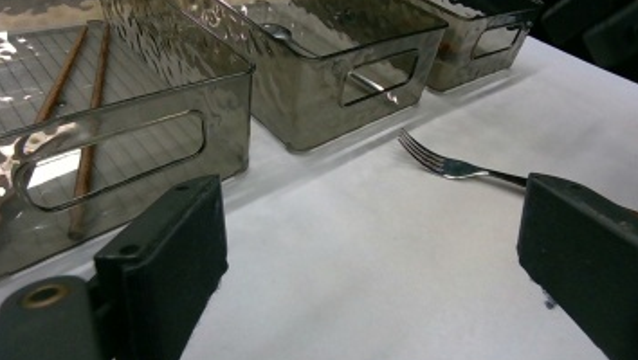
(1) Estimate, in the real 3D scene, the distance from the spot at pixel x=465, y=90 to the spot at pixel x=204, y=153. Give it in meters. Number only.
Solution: 0.28
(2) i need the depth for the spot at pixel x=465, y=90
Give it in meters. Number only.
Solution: 0.39
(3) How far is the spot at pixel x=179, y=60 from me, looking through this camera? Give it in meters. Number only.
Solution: 0.28
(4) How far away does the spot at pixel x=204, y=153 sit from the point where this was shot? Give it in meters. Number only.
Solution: 0.23
